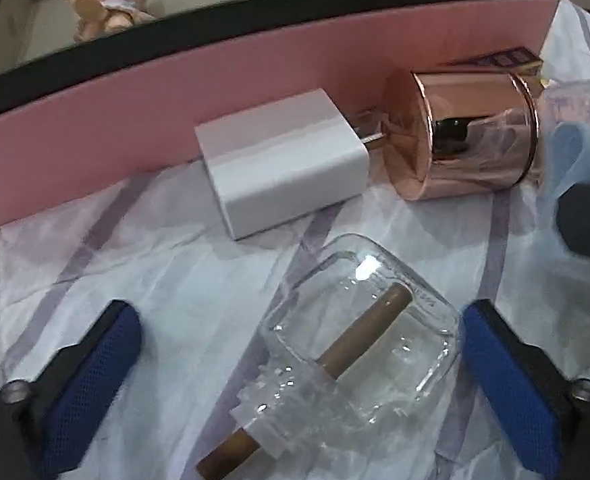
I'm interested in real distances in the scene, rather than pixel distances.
The point at (x=437, y=305) lies at a distance from the point at (x=500, y=447) of about 4.8cm.
The z-distance from the camera to the point at (x=83, y=109) is 11.4cm.
From where the picture was taken, the point at (x=405, y=267) is about 12.8cm away.
Looking through the camera, the point at (x=500, y=447) is about 9.6cm away.
The picture puts the point at (x=437, y=305) at a depth of 12.1cm.
